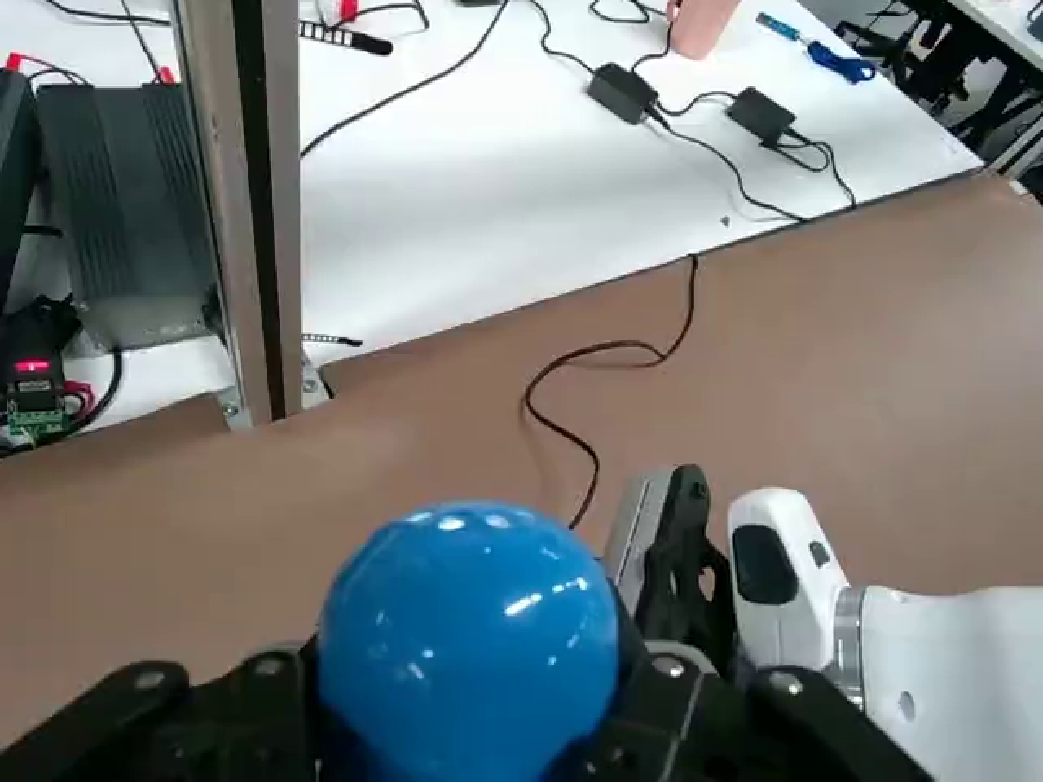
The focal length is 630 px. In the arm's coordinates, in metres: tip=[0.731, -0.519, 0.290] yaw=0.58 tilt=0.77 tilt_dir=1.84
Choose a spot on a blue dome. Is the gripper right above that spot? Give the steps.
Blue dome: at (468, 660)
Spot straight below the gripper: (491, 604)
Offset right in the image ≈ -0.015 m
Offset up in the image ≈ -0.024 m
Image right, in the arm's axes = (cos(yaw), sin(yaw)) = (cos(0.58), sin(0.58)) = (0.836, 0.548)
Image up, in the arm's axes = (-sin(yaw), cos(yaw)) = (-0.548, 0.836)
Move = offset right * image right + offset up * image up = -0.015 * (0.836, 0.548) + (-0.024) * (-0.548, 0.836) = (0.001, -0.028) m
Goal = tip + move = (0.731, -0.519) + (0.001, -0.028) = (0.732, -0.547) m
Distance to move = sqrt(0.001^2 + (-0.028)^2) = 0.028 m
Lined up (within 0.02 m)? 0.028 >= 0.02, so no
